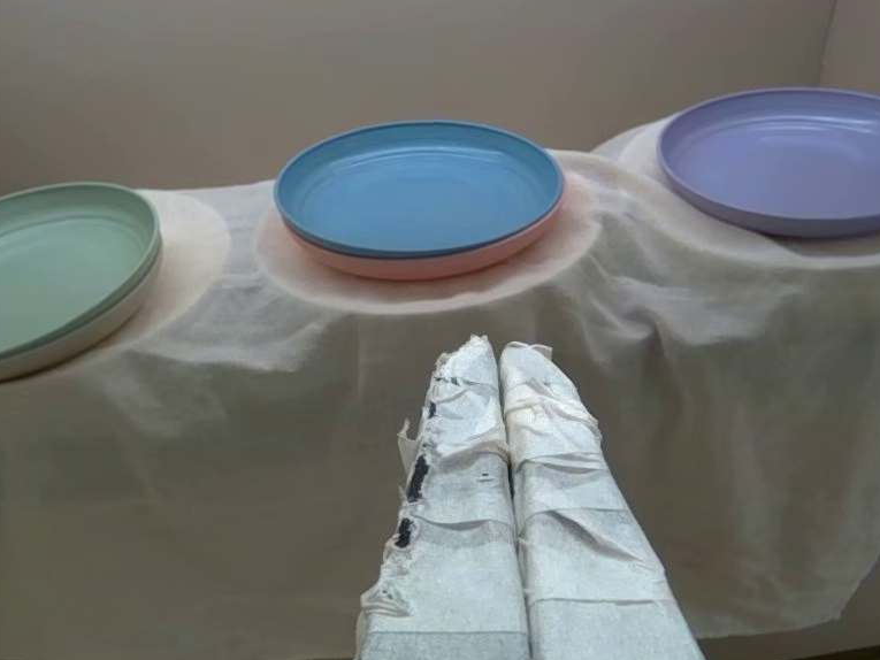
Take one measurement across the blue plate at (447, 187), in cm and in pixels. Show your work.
Physical size ≈ 19.4 cm
Edge pixels: (275, 197), (562, 182)
Size in the image = √((562 − 275)² + (197 − 182)²) = 287 px
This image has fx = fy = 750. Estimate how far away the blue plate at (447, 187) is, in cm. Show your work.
Distance from the camera = focal length × physical size / size in the image = 750 × 19.4 / 287 = 50.7 cm
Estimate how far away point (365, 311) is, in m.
0.437
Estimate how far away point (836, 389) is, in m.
0.469
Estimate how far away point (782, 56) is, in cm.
69.2
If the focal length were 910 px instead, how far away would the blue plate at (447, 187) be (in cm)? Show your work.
Distance from the camera = focal length × physical size / size in the image = 910 × 19.4 / 287 = 61.5 cm
